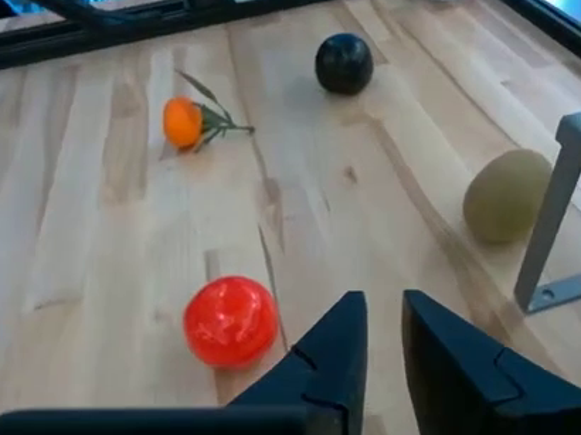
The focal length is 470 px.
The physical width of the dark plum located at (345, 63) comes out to 57mm.
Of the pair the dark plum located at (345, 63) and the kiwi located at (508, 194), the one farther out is the dark plum.
